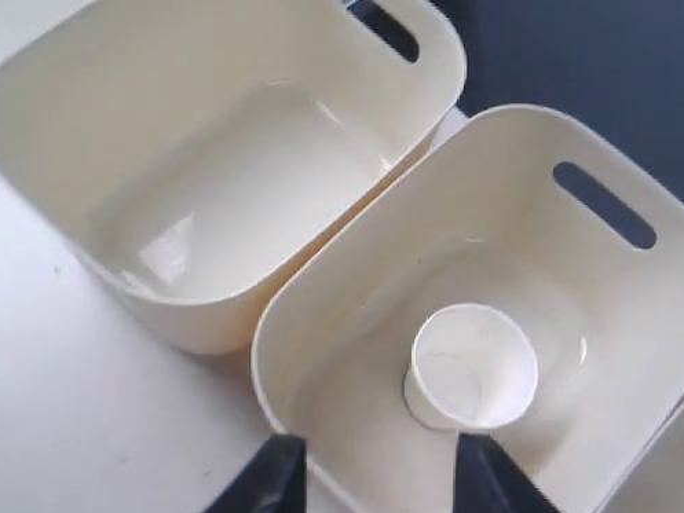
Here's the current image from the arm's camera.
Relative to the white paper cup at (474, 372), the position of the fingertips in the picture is lower.
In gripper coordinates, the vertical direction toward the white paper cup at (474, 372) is down.
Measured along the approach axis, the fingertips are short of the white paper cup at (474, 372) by 32 centimeters.
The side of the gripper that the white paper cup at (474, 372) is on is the right.
